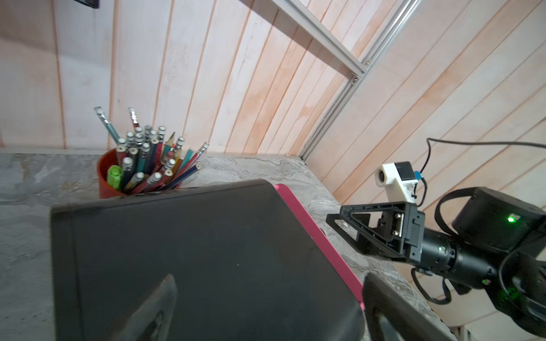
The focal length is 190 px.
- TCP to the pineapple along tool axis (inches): can't see any pineapple
